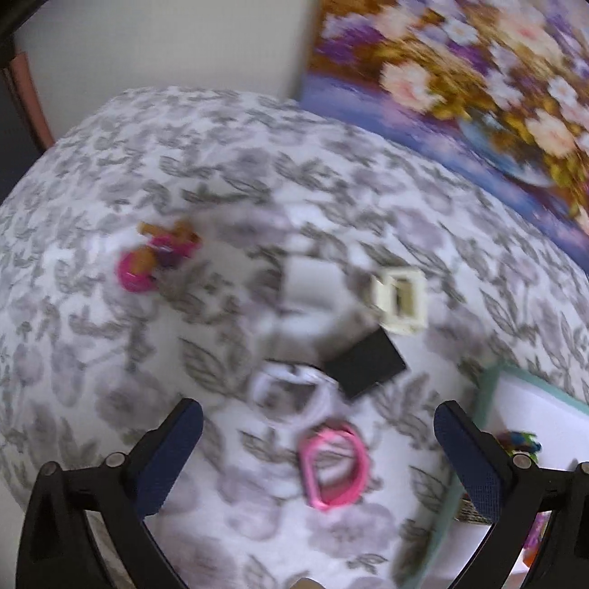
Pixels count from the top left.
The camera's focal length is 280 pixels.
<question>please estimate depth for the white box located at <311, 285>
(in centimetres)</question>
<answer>21.0 cm.</answer>
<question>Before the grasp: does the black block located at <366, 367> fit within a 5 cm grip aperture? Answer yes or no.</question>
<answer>Yes.</answer>
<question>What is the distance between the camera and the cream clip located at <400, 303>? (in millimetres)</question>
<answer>219 mm.</answer>
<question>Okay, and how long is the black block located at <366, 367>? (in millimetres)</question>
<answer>49 mm.</answer>
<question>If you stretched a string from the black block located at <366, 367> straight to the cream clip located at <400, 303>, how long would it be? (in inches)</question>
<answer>2.5 in.</answer>
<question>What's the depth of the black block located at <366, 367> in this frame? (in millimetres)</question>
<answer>192 mm.</answer>
